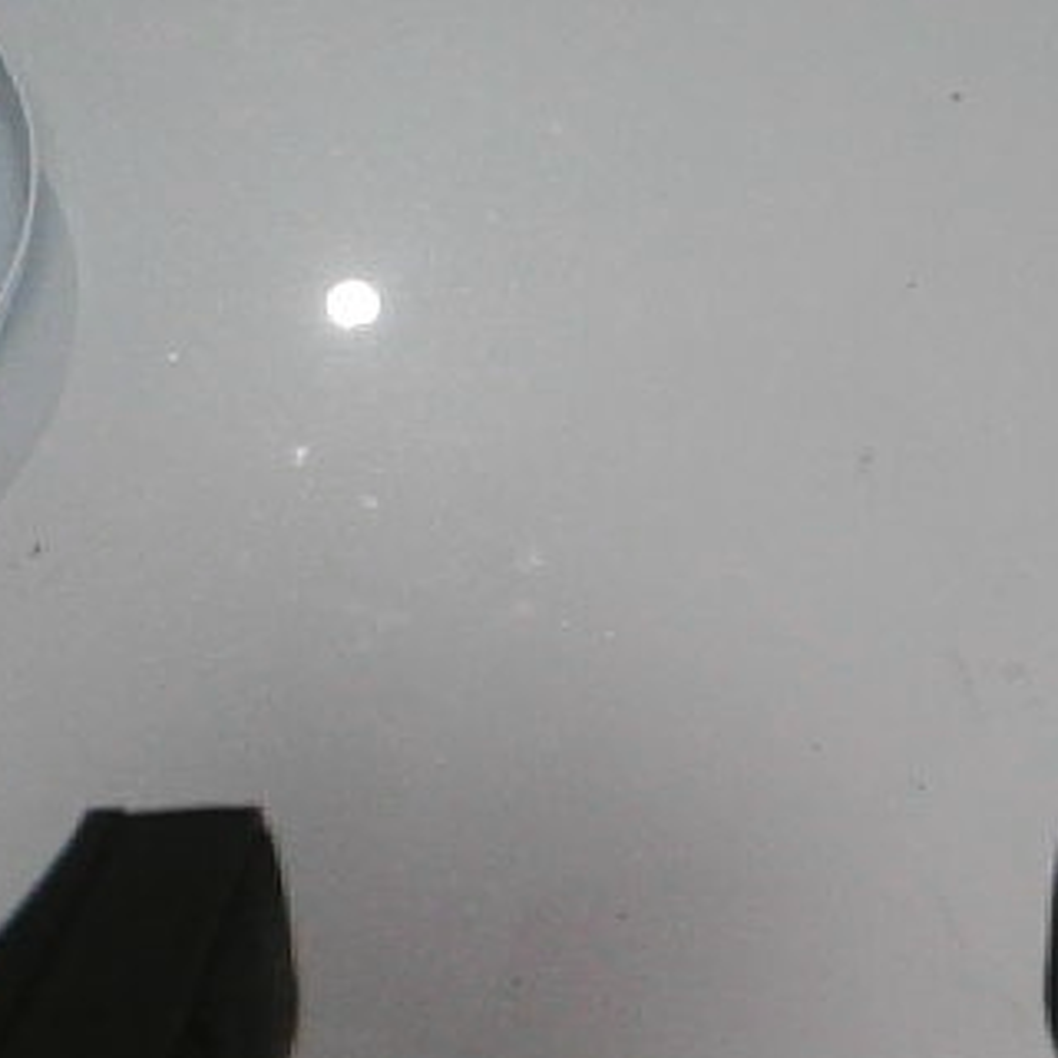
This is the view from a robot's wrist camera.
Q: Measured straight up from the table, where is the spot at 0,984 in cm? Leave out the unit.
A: 25.9
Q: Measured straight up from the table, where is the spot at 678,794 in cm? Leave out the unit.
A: 0.0
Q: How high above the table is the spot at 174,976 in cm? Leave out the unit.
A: 25.9
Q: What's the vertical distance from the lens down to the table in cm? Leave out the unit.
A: 35.3
